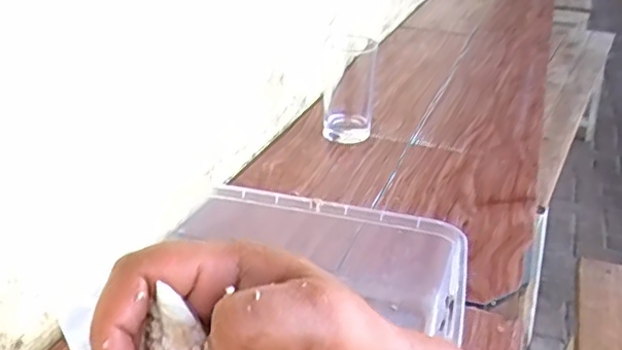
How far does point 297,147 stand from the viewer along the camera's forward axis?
756 millimetres

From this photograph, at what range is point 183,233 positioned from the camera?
0.57 m

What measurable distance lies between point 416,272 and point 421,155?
28.6 centimetres

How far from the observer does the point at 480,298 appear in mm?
509

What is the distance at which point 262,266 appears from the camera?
245 millimetres

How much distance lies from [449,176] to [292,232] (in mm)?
211

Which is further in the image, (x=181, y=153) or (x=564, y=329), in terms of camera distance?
(x=564, y=329)

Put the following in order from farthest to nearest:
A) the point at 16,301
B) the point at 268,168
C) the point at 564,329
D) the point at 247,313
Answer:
the point at 564,329, the point at 268,168, the point at 16,301, the point at 247,313

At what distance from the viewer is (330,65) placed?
0.78 meters

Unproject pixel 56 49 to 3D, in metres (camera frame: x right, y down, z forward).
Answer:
(-0.318, -0.156, 0.786)

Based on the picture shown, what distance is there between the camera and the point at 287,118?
808mm

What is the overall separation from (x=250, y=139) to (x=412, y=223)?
1.005ft

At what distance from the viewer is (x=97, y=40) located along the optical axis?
813 millimetres

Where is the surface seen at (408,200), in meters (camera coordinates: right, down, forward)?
(0.102, 0.026, 0.657)

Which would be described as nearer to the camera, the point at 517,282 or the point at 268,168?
the point at 517,282

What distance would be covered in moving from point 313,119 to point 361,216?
348 mm

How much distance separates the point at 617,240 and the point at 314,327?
208.3cm

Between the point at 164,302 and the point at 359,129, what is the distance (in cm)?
58.6

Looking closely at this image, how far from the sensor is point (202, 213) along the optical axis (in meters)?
0.60

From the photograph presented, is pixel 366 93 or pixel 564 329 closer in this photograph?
pixel 366 93

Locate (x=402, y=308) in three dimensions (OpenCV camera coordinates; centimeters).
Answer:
(6.7, 9.9, 46.6)

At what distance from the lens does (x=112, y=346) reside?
8.84 inches

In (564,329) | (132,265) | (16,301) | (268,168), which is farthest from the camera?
(564,329)
